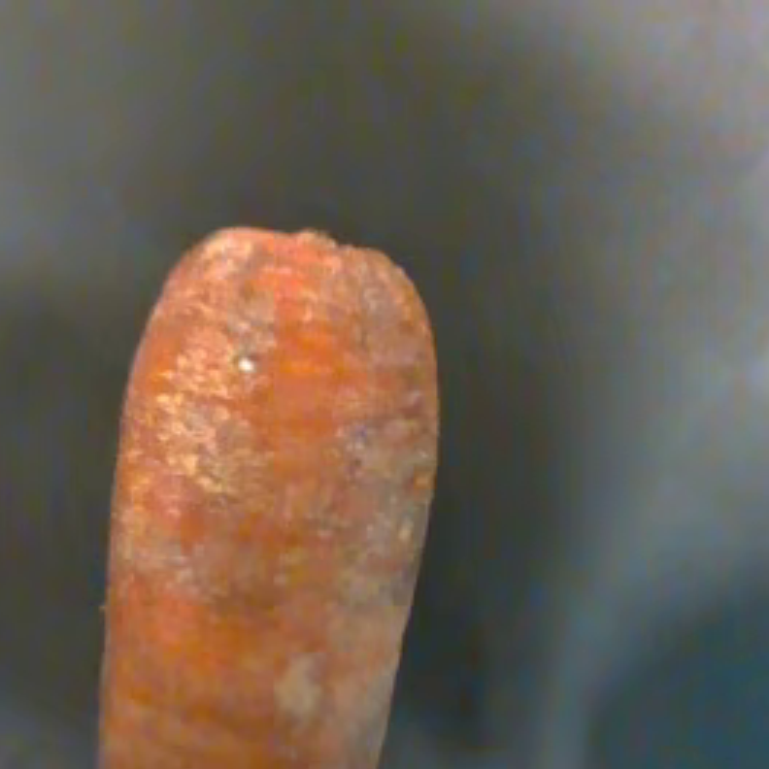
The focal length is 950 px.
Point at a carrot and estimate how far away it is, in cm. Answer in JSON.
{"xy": [278, 432], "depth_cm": 7.3}
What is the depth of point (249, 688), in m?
0.077
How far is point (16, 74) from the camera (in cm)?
9.8
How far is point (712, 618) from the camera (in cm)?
10.1
